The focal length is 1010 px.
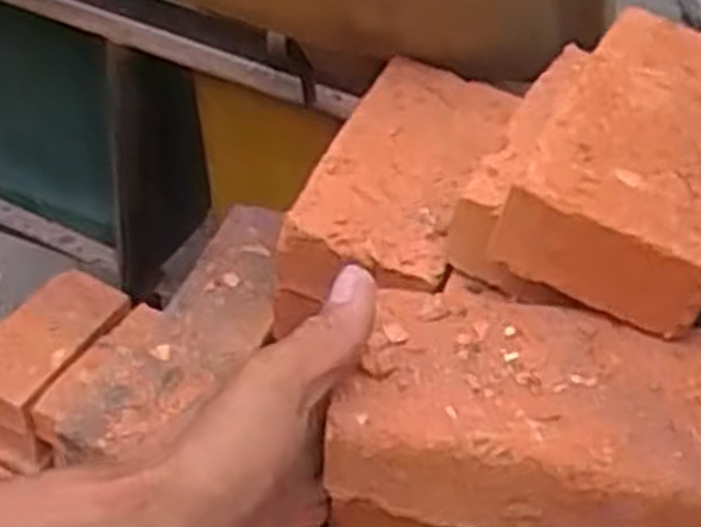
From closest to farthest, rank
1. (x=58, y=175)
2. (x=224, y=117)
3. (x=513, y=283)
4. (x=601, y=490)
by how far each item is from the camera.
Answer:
(x=601, y=490)
(x=513, y=283)
(x=224, y=117)
(x=58, y=175)

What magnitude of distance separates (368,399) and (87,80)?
0.644 m

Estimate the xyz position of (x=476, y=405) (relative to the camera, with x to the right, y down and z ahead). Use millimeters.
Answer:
(44, 50, 359)

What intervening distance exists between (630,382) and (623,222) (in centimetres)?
5.7

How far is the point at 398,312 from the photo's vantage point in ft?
1.301

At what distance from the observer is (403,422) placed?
1.155 ft

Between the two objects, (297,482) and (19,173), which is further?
(19,173)

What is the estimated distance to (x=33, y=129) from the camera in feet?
3.257

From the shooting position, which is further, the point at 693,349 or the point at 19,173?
the point at 19,173

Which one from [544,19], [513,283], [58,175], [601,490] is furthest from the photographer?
[58,175]

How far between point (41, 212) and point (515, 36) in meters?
0.664

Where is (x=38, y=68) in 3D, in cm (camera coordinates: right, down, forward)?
(-28.8, -18.0, 91.9)

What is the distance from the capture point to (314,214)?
474mm

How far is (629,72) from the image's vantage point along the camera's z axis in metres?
0.424

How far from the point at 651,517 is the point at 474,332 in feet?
0.294

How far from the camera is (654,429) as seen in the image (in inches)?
13.80

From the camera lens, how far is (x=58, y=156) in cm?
101.6

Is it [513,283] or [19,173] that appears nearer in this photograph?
[513,283]

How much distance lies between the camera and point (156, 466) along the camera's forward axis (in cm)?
32.0

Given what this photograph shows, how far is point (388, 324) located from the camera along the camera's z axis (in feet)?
1.274

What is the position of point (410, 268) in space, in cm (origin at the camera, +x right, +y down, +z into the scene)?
(2.7, 0.2, 45.7)

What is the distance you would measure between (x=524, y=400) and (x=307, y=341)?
81 mm

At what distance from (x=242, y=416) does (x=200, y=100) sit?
21.76 inches
